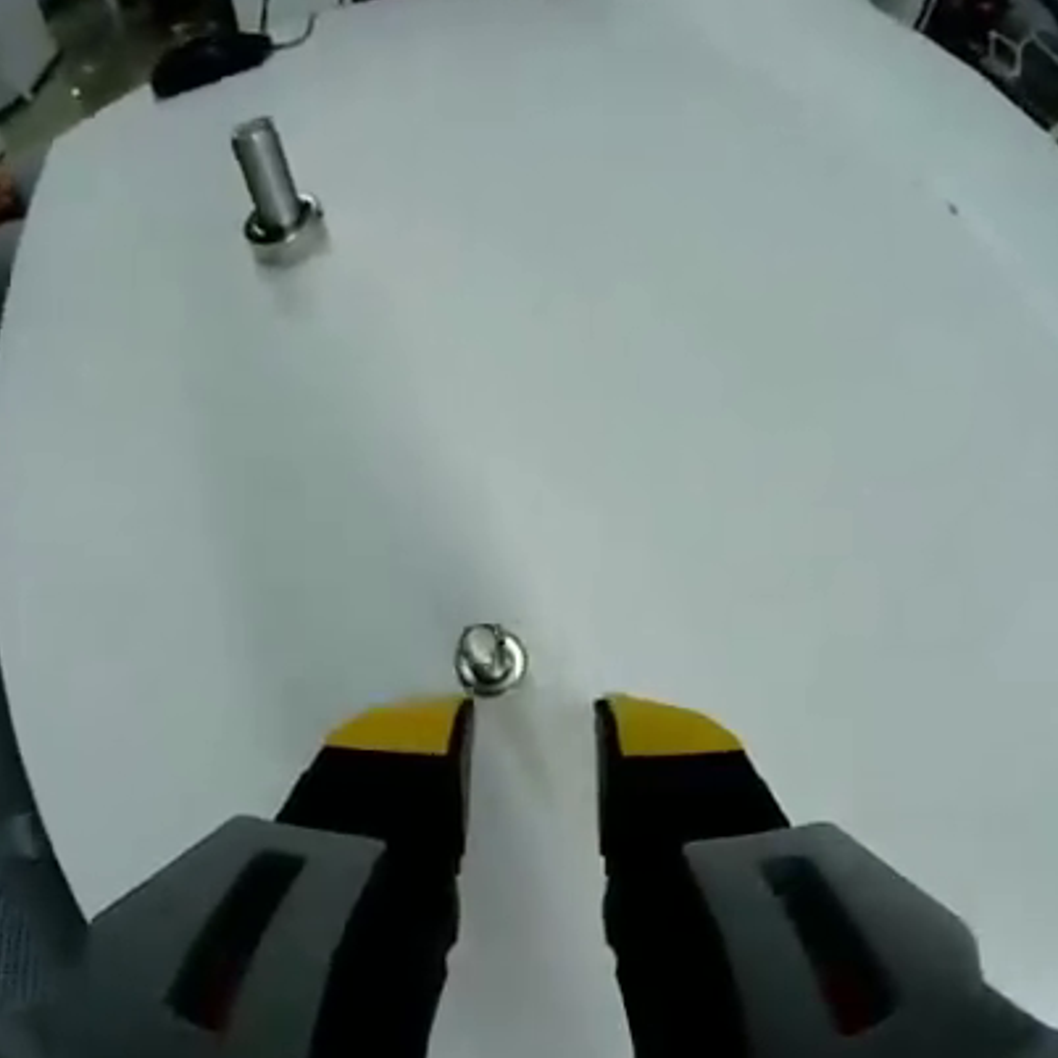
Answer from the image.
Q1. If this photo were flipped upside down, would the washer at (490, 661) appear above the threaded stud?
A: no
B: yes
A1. B

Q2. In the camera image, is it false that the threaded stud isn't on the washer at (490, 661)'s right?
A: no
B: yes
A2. A

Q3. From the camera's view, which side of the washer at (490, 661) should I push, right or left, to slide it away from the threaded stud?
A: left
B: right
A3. A

